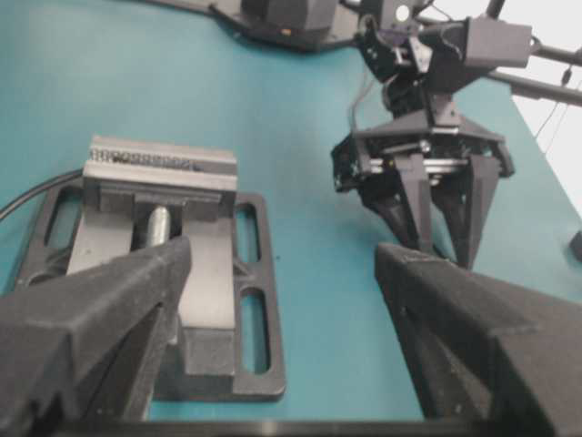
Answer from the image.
distance from camera to the spot at pixel <308, 254> - 44.4 centimeters
camera-to-vise seen at <207, 282> distance - 36.0 centimeters
camera depth of the spot at pixel <278, 137> - 56.3 centimeters
